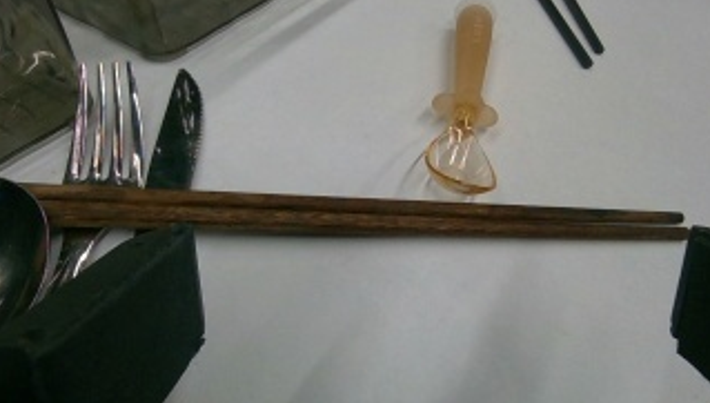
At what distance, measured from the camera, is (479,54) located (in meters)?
0.220

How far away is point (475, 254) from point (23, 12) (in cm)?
15.9

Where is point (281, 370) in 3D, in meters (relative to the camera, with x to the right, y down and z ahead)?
(-0.020, 0.046, 0.133)

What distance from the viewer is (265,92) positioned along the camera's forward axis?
206 millimetres

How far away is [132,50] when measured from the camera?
215 mm

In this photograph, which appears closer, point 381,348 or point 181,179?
point 381,348

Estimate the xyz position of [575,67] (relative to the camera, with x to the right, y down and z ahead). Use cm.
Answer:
(11.3, -6.9, 24.0)

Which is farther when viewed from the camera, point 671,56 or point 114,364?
point 671,56

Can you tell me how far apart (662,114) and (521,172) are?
94 mm

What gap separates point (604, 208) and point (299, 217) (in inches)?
4.59

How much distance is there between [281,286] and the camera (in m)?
0.149

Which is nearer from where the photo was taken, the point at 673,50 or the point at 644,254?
the point at 644,254

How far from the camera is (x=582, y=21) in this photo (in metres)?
0.268

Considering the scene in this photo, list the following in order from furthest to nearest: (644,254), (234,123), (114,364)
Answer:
(234,123) → (644,254) → (114,364)

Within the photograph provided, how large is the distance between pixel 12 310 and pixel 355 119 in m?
0.128

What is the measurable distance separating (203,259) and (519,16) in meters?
0.219

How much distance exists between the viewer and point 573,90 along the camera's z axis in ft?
0.747

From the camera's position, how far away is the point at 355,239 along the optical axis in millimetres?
162

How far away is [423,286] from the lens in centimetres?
15.2

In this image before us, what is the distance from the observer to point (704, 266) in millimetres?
74

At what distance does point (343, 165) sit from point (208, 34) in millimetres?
98

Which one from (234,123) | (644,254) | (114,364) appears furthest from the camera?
(234,123)

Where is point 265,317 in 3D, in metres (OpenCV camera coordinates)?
(-0.026, 0.034, 0.142)
